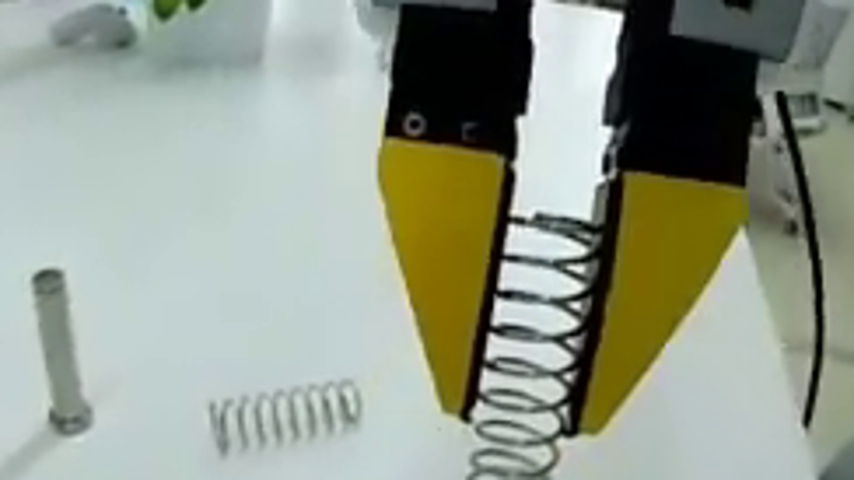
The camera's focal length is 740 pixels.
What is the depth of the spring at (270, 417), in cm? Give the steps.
Actual span ≈ 5.5 cm
Opposite edges: (211, 429), (362, 401)
Span in the image = √((362 − 211)² + (429 − 401)²) = 154 px
Distance = focal length × actual span / span in the image = 740 × 5.5 / 154 = 26.4 cm
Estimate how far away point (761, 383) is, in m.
0.30
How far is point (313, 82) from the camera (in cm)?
72.5
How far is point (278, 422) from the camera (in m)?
0.25
